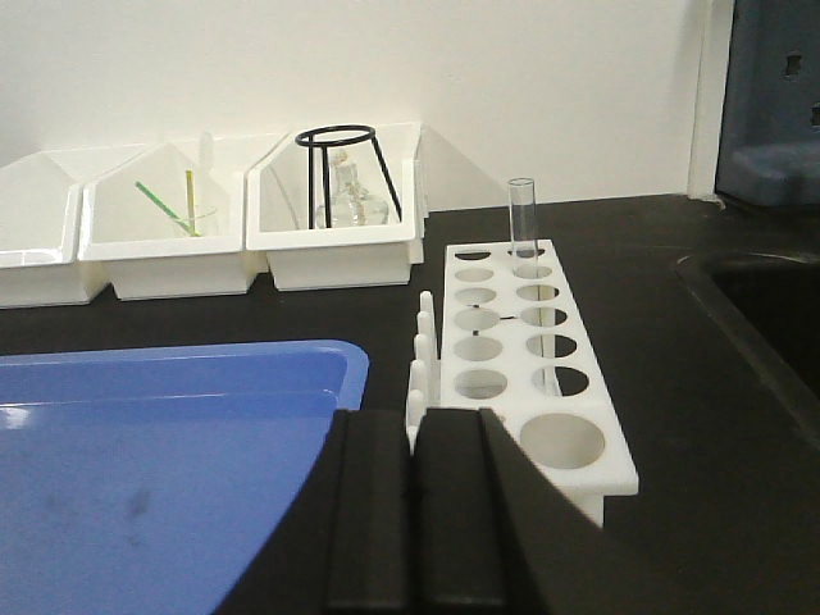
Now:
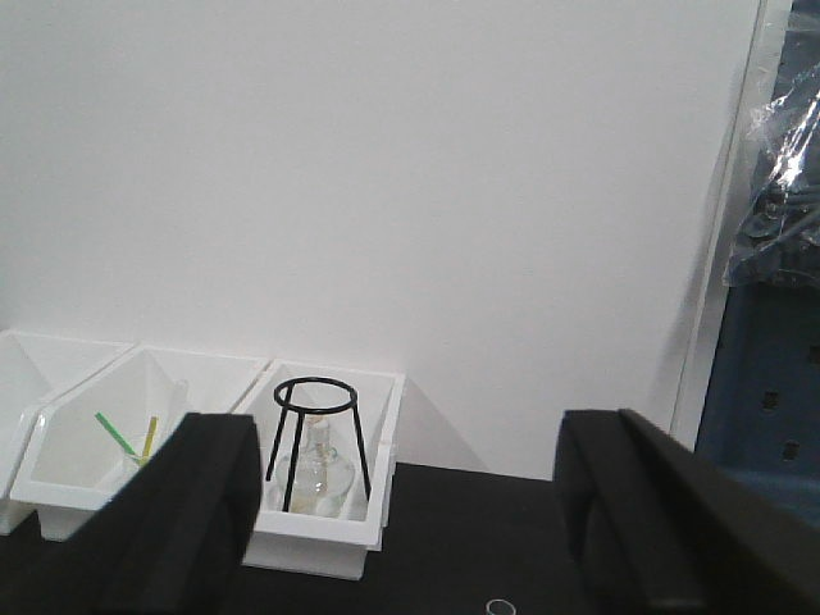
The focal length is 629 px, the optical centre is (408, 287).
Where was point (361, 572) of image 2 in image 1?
[408, 277]
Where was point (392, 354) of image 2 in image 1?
[405, 101]
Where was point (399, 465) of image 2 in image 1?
[431, 210]
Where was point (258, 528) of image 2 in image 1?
[307, 245]
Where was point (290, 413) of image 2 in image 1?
[314, 151]
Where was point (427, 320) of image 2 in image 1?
[433, 58]
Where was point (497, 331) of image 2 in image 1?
[506, 53]
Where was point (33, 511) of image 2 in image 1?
[106, 284]
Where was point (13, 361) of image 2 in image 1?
[51, 177]
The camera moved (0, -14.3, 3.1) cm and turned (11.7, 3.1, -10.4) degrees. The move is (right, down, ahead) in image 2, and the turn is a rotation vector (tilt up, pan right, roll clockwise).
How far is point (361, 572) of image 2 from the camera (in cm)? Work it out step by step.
In image 1: (408, 277)
Lens distortion: small
Without the rotation = (408, 277) rotated by (-11.7, -3.1, 10.4) degrees = (364, 403)
Shift in y = 403 - 572 = -169 px
Pixels from centre = 403 - 287 = 116 px
Depth = (focal length * move down - pixels from centre * move ahead) / shift = (629 * (-14.3) - 116 * 3.1) / (-169) = (-8994.7 - 359.6) / (-169) = -9354.3 / (-169) = 55.4 cm
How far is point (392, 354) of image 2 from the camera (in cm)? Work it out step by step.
In image 1: (405, 101)
Lens distortion: small
Without the rotation = (405, 101) rotated by (-11.7, -3.1, 10.4) degrees = (393, 233)
Shift in y = 233 - 354 = -121 px
Pixels from centre = 233 - 287 = -54 px
Depth = (focal length * move down - pixels from centre * move ahead) / shift = (629 * (-14.3) - (-54) * 3.1) / (-121) = (-8994.7 - (-167.4)) / (-121) = -8827.3 / (-121) = 73.0 cm
